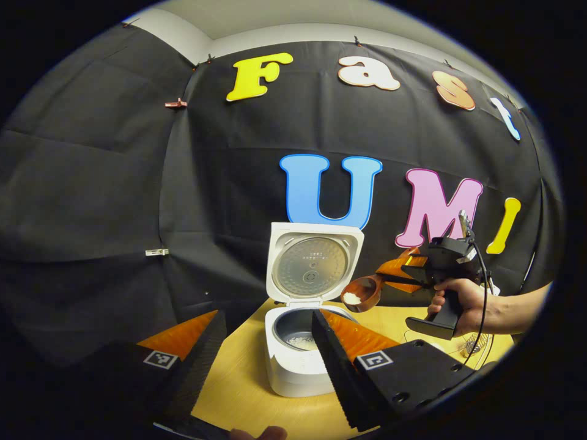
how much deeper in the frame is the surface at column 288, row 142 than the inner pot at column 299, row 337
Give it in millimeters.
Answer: Depth difference is 153 mm.
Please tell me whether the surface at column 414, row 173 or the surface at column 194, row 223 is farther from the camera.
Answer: The surface at column 194, row 223, I'd say.
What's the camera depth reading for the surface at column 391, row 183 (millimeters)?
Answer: 578 mm.
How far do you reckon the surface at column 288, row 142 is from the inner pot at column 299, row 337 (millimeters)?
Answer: roughly 711 mm
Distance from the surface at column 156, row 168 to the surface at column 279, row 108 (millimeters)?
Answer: ~531 mm
